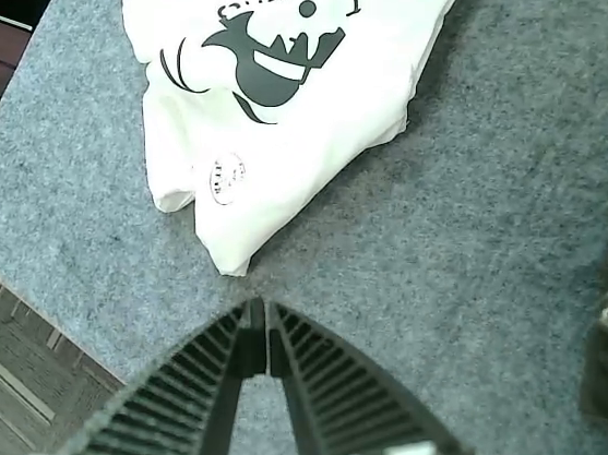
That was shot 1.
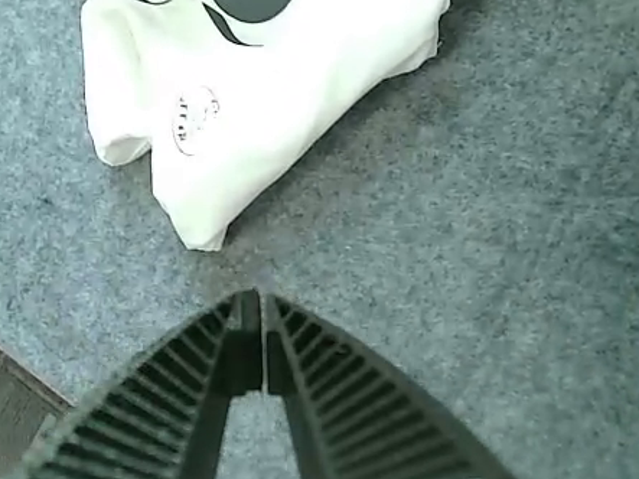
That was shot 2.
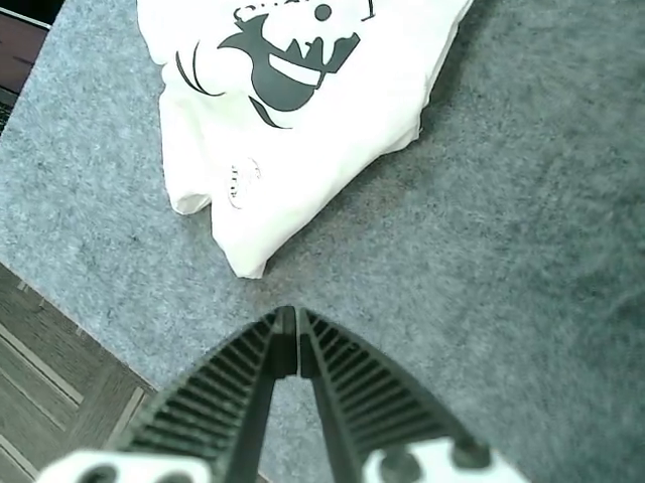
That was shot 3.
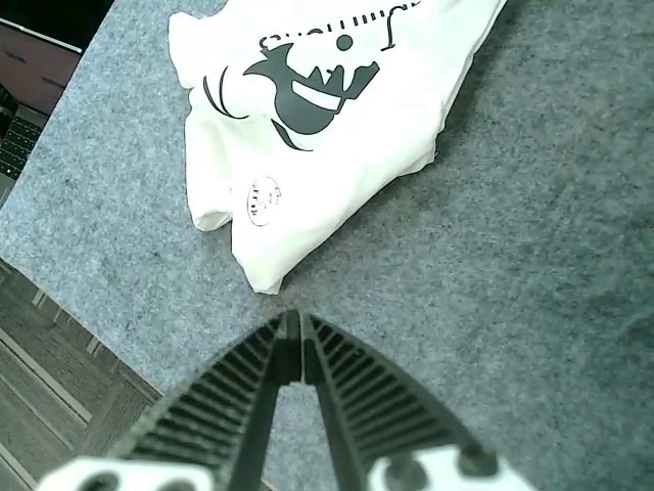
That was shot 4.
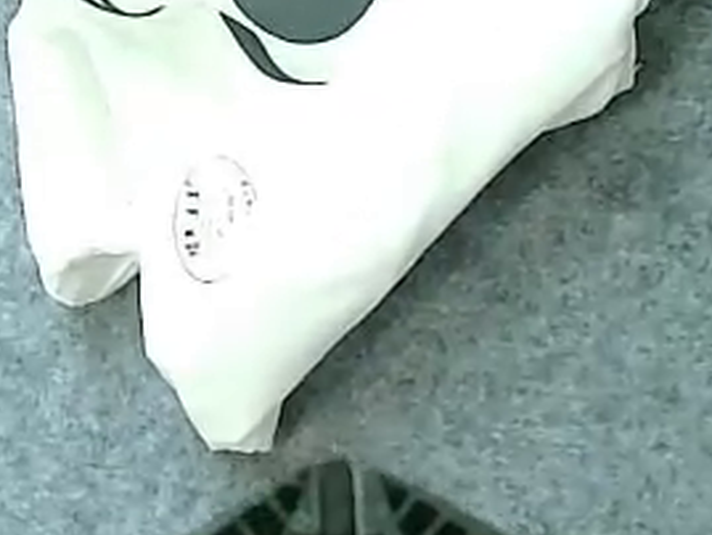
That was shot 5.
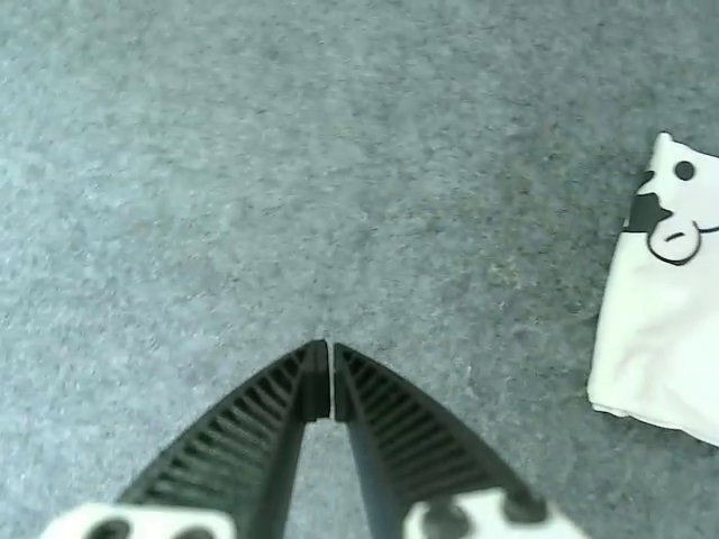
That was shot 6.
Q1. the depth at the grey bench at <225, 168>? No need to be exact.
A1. About 23 centimetres

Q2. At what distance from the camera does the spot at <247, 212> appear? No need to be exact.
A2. About 23 centimetres

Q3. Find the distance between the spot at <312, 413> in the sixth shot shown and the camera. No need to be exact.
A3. About 12 centimetres

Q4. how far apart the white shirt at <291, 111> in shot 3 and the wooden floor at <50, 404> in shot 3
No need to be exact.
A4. About 78 centimetres

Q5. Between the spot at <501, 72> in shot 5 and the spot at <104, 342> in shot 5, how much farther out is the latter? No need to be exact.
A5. About 5 centimetres

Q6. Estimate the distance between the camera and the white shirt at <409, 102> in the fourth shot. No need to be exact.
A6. About 22 centimetres

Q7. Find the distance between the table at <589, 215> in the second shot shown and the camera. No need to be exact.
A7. About 23 centimetres

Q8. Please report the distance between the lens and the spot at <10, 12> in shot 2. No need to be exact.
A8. About 27 centimetres

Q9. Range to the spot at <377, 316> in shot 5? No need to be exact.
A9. About 26 centimetres

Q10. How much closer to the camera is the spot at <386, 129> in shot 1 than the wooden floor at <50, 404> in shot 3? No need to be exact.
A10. 54 centimetres

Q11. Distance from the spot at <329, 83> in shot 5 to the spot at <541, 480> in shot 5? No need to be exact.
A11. About 9 centimetres

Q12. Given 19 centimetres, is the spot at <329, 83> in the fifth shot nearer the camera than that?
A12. No

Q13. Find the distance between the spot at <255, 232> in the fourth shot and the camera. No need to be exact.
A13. About 23 centimetres

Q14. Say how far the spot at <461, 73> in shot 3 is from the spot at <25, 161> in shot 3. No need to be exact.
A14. About 26 centimetres

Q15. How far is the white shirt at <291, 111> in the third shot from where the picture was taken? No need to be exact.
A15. About 22 centimetres

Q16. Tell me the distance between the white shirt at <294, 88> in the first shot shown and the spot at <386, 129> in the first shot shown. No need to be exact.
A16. About 5 centimetres

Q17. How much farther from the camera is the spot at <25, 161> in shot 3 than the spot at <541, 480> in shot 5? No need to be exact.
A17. 4 centimetres

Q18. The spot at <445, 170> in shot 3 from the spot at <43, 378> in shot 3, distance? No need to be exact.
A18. About 80 centimetres

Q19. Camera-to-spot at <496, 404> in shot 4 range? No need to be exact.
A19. About 22 centimetres

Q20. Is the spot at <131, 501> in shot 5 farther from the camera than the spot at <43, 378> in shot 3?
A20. No

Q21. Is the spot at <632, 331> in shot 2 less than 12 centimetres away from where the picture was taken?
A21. No

